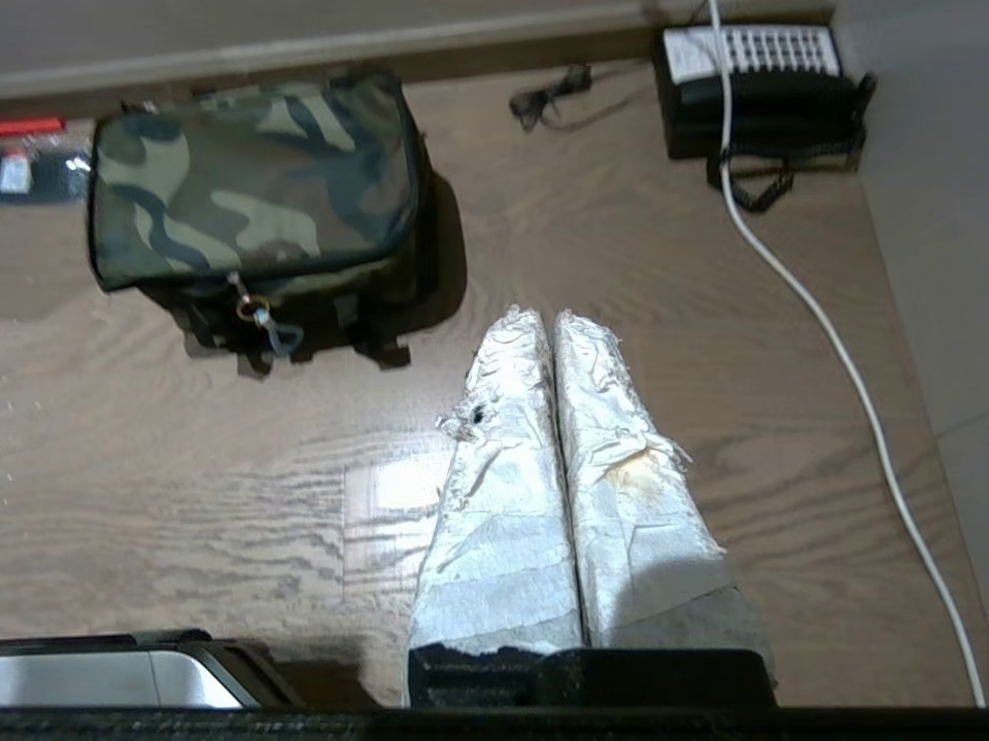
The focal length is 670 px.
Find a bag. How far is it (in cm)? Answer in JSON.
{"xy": [262, 202], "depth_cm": 61.0}
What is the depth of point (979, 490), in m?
0.598
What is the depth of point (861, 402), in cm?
66.9
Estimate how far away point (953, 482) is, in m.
0.633
